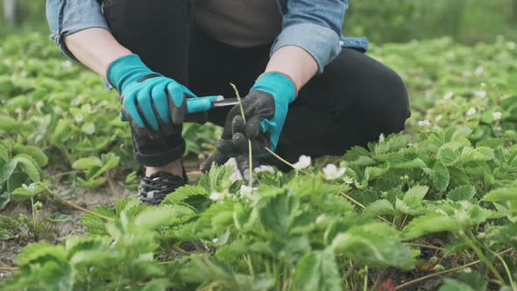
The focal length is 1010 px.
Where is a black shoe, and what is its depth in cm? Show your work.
Location: (159, 187)
Edge pixels: (138, 196), (186, 175)
Apparent span = sqrt((186 - 138)^2 + (196 - 175)^2) = 52 px
Physical span ≈ 9.9 cm
Depth = focal length * physical span / apparent span = 1010 * 9.9 / 52 = 192.3 cm
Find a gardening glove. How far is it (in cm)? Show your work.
Location: (257, 119)
Edge pixels: (207, 170), (290, 77)
Apparent span = sqrt((290 - 207)^2 + (170 - 77)^2) = 125 px
Physical span ≈ 20.9 cm
Depth = focal length * physical span / apparent span = 1010 * 20.9 / 125 = 168.9 cm
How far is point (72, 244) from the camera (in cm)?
138.0
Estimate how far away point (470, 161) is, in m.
1.770
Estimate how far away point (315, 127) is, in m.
2.114
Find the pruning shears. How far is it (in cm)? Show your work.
Location: (203, 104)
Edge pixels: (120, 117), (237, 99)
Apparent span = sqrt((237 - 120)^2 + (117 - 99)^2) = 118 px
Physical span ≈ 19.5 cm
Depth = focal length * physical span / apparent span = 1010 * 19.5 / 118 = 166.9 cm
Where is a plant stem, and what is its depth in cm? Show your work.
Location: (249, 140)
Edge pixels: (233, 84), (252, 186)
Apparent span = sqrt((252 - 233)^2 + (186 - 84)^2) = 104 px
Physical span ≈ 15.7 cm
Depth = focal length * physical span / apparent span = 1010 * 15.7 / 104 = 152.5 cm
